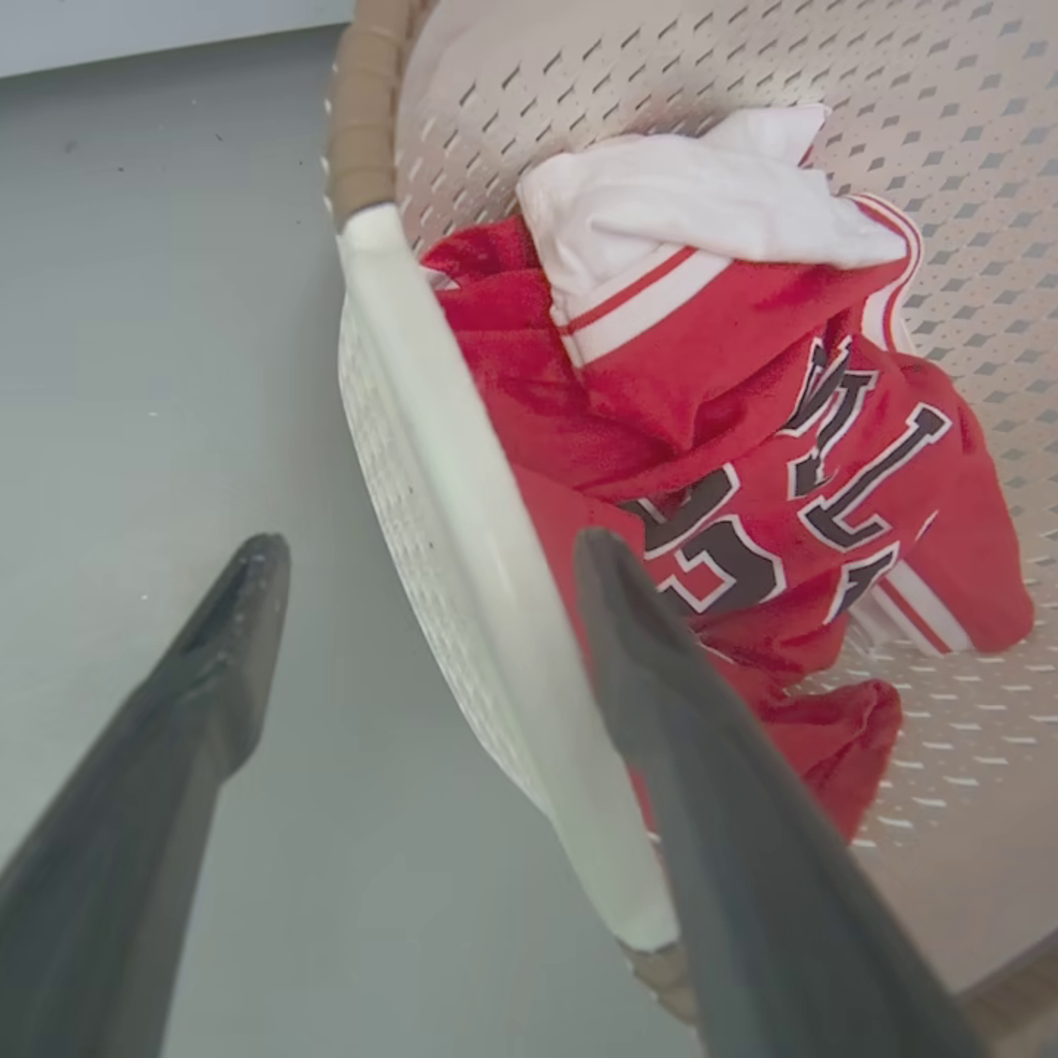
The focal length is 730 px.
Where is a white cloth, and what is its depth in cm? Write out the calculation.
Pixel: (645, 196)
Endpoints: (533, 241), (827, 184)
Size in pixels = √((827 - 533)² + (241 - 184)²) = 299 px
True size ≈ 10.4 cm
Distance = focal length · true size / size in pixels = 730 · 10.4 / 299 = 25.4 cm
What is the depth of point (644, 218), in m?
0.232
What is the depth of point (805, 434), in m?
0.248
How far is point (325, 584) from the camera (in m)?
0.268
